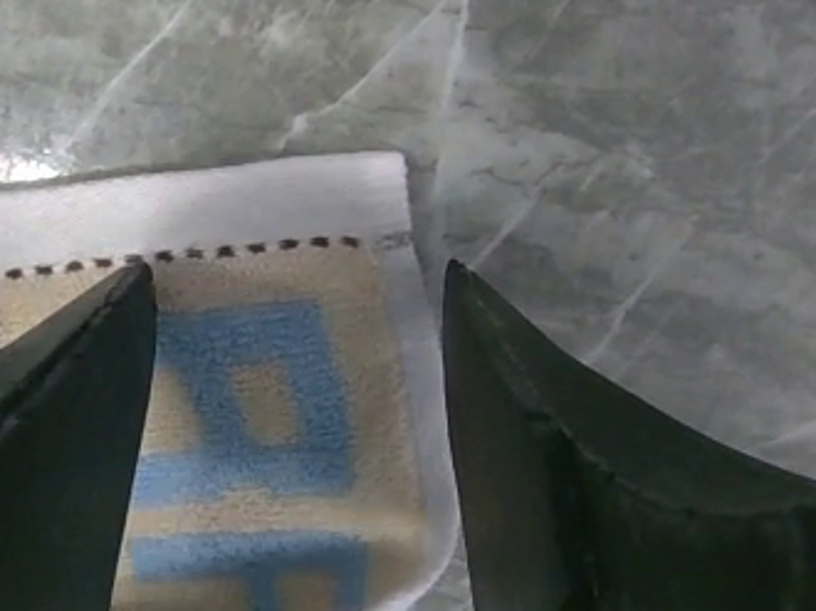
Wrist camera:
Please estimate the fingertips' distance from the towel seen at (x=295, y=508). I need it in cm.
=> 4
